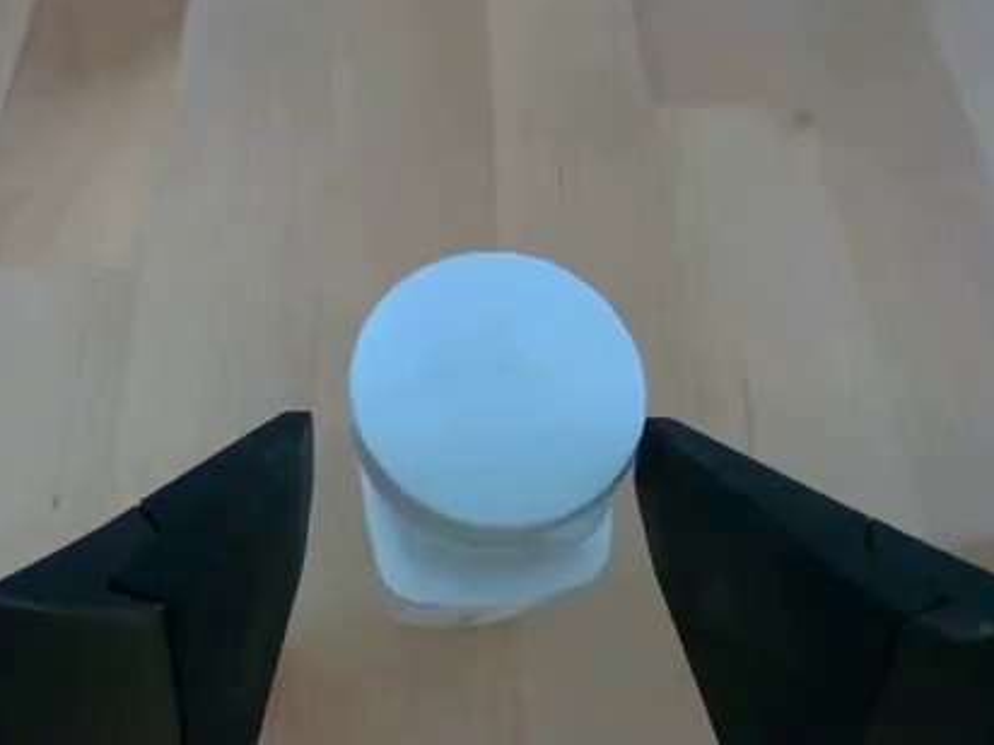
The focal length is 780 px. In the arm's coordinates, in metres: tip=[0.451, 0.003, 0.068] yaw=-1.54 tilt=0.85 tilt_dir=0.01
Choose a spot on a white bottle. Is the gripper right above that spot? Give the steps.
White bottle: at (493, 382)
Going straight down, the gripper lands at: (479, 454)
Offset right in the picture ≈ 0.001 m
Offset up in the picture ≈ 0.006 m
Picture right, in the arm's axes = (cos(yaw), sin(yaw)) = (cos(-1.54), sin(-1.54)) = (0.031, -1.000)
Picture up, in the arm's axes = (-sin(yaw), cos(yaw)) = (1.000, 0.031)
Move = offset right * picture right + offset up * picture up = 0.001 * (0.031, -1.000) + 0.006 * (1.000, 0.031) = (0.006, -0.001) m
Goal = tip + move = (0.451, 0.003) + (0.006, -0.001) = (0.457, 0.002) m
Distance to move = sqrt(0.006^2 + (-0.001)^2) = 0.006 m
Lined up (within 0.02 m)? 0.006 < 0.02, so yes
